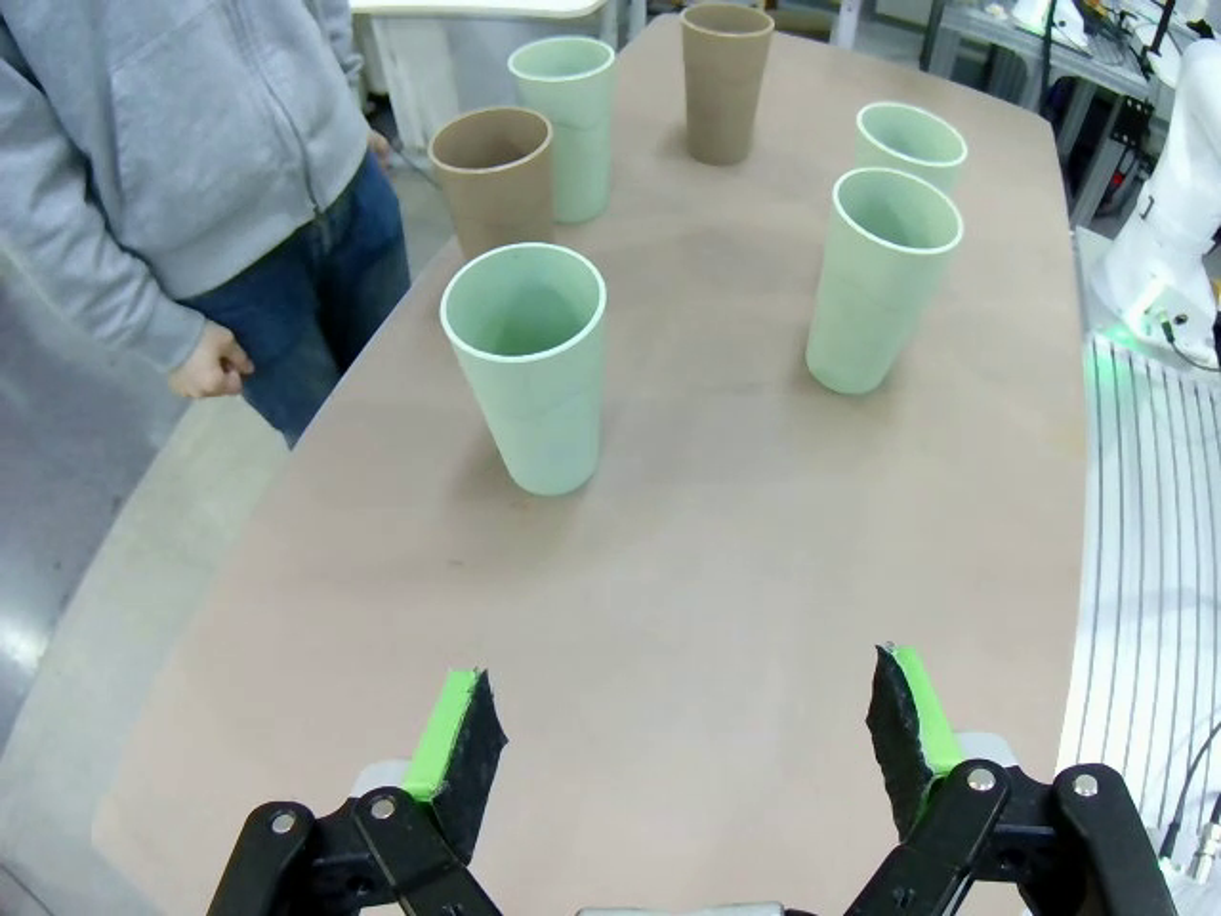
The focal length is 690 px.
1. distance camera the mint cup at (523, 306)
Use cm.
41.1 cm
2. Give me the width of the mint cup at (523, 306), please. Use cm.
7.7 cm
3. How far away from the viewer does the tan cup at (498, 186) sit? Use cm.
43.7 cm
